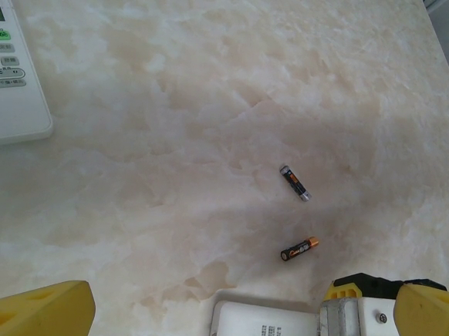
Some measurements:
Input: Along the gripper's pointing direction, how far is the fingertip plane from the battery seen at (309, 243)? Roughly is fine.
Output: The along-axis distance from the fingertips to the battery seen at (309, 243) works out to 0.18 m.
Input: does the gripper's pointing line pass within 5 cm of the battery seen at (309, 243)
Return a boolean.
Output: false
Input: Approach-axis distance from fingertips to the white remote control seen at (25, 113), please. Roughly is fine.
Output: For the fingertips to be even with the white remote control seen at (25, 113), the arm must advance 0.14 m.
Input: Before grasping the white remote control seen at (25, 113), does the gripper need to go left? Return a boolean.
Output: true
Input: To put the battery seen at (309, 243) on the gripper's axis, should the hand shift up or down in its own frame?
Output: To aim directly at the battery seen at (309, 243), the end effector must shift, in its own frame, down.
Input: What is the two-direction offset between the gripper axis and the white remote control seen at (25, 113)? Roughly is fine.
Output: The alignment correction needed for the white remote control seen at (25, 113) in the gripper's own frame is 0.15 m left and 0.03 m up.
